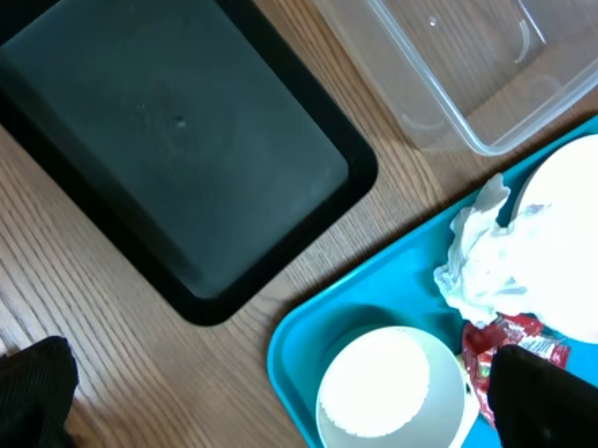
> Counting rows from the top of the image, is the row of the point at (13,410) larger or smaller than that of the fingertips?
Larger.
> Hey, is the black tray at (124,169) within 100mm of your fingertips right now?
No.
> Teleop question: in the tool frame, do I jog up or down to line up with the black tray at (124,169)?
Down.
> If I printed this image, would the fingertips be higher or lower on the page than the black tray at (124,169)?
Lower.
